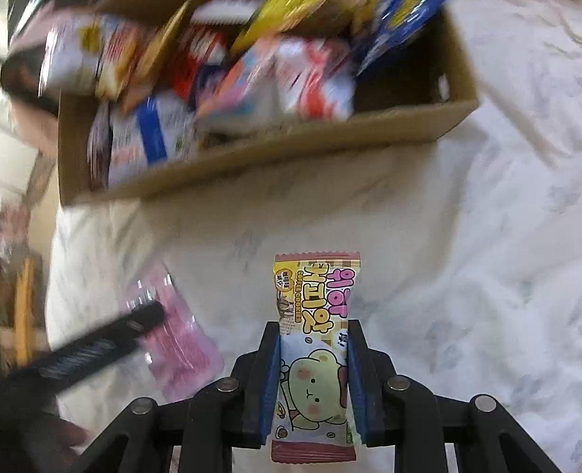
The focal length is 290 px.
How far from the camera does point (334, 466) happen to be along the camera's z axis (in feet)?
0.429

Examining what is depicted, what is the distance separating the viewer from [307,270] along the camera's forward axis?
0.372 ft

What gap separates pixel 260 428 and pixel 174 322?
0.166 metres

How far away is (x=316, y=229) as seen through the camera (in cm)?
19.0

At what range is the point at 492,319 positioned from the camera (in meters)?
0.130

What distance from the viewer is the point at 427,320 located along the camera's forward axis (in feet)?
0.473

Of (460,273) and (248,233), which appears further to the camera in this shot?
(248,233)

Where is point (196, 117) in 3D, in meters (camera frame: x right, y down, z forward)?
(-0.056, -0.071, 0.155)

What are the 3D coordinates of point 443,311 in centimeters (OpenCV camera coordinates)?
(8.6, 4.1, 14.3)

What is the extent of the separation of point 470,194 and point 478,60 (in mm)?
143

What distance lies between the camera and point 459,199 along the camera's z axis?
0.158m

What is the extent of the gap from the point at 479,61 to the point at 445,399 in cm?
26.4

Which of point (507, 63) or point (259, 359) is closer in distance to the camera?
point (259, 359)

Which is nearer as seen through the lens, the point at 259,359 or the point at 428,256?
the point at 259,359

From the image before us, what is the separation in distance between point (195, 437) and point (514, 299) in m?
0.170

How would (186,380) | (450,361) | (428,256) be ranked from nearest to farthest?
(450,361) → (428,256) → (186,380)

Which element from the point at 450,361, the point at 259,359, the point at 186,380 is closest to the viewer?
the point at 259,359

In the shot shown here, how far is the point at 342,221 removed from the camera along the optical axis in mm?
185

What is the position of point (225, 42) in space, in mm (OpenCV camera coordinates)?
(-48, -136, 166)

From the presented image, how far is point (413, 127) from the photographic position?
0.136 meters

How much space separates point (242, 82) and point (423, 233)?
137mm

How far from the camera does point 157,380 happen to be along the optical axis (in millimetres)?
191

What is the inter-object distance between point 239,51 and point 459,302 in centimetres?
21.1
